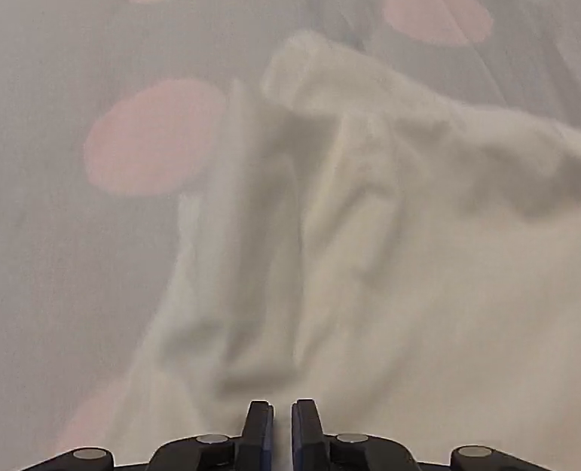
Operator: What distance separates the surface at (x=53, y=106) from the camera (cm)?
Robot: 27.9
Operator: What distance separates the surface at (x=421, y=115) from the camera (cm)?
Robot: 22.7
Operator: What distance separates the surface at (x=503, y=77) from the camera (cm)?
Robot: 29.8
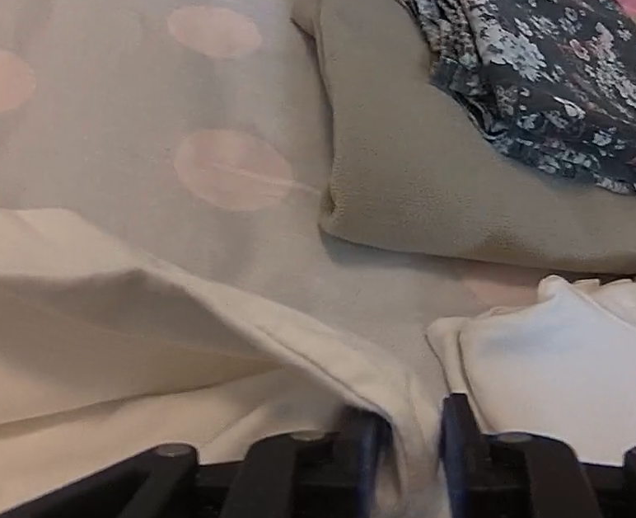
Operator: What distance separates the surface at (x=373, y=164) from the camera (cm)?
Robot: 32.4
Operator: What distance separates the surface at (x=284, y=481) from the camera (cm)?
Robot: 8.3
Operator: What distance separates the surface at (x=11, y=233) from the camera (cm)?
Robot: 27.1
